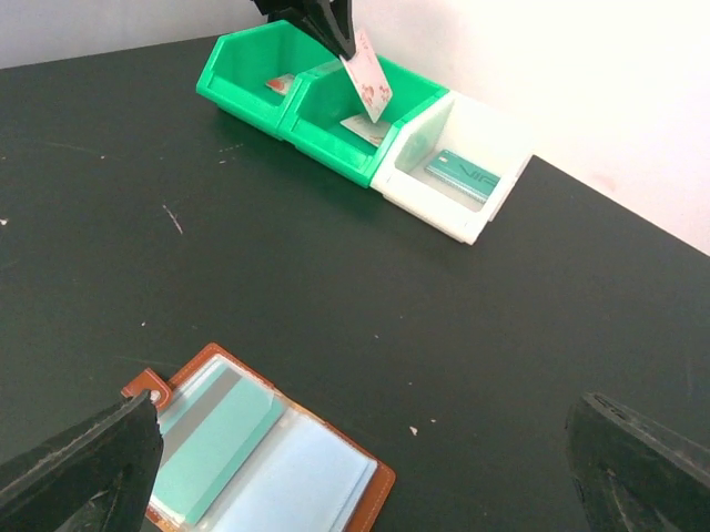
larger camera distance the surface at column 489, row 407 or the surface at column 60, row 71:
surface at column 60, row 71
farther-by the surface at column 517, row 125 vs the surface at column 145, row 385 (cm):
22
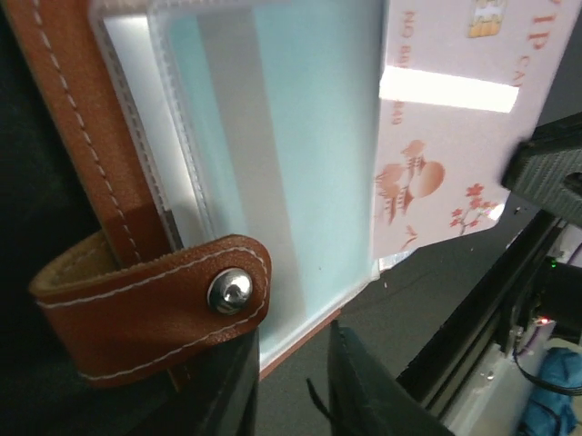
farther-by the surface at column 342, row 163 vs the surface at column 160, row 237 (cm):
3
